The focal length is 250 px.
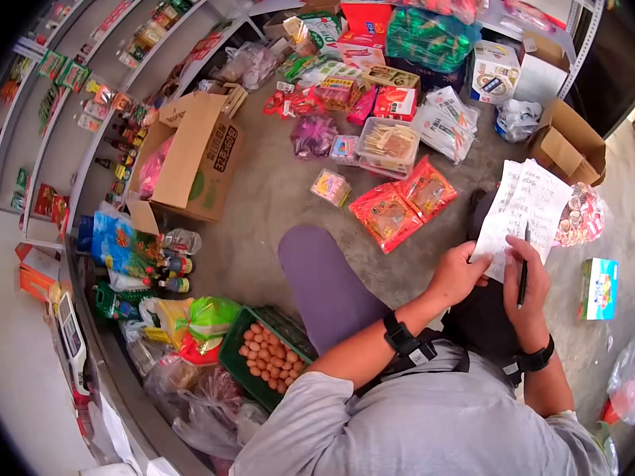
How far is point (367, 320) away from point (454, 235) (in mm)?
613

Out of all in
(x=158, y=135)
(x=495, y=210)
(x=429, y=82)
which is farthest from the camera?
(x=158, y=135)

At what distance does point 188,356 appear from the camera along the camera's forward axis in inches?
35.69

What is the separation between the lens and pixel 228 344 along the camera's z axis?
0.953 meters

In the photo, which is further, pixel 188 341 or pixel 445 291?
pixel 188 341

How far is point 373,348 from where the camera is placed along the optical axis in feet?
1.119

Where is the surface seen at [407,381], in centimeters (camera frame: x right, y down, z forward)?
(13.4, 21.9, 30.7)

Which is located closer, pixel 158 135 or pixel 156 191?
pixel 156 191

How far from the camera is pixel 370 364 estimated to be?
0.336 m

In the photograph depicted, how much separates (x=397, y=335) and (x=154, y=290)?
1.441 meters

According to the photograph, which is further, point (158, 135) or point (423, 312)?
point (158, 135)

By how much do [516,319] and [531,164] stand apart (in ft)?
0.793

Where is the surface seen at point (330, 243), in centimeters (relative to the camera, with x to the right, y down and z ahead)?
(2.7, 1.2, 49.2)

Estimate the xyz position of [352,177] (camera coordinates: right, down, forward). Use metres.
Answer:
(0.149, -0.266, 1.041)

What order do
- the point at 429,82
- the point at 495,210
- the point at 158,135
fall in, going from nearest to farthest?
1. the point at 495,210
2. the point at 429,82
3. the point at 158,135

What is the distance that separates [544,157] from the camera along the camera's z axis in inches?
23.58

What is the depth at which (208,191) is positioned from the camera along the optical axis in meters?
1.146

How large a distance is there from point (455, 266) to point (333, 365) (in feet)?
0.795

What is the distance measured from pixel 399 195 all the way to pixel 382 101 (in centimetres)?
42.4

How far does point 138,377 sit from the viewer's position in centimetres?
115.3

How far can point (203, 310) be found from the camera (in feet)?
3.007

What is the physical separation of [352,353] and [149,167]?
1.297 m

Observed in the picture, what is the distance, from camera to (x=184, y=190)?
90.7 centimetres
